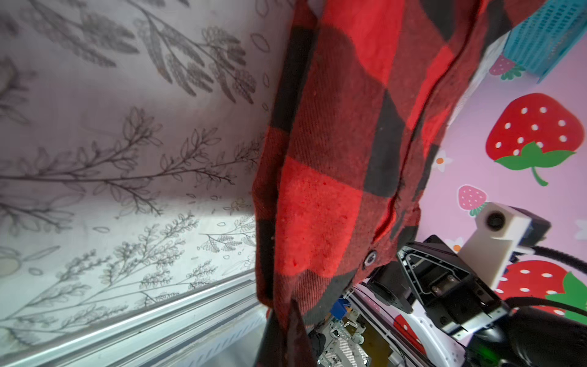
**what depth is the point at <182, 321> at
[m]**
~0.161m

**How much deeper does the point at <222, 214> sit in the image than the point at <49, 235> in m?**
~0.056m

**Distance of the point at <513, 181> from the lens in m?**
~0.544m

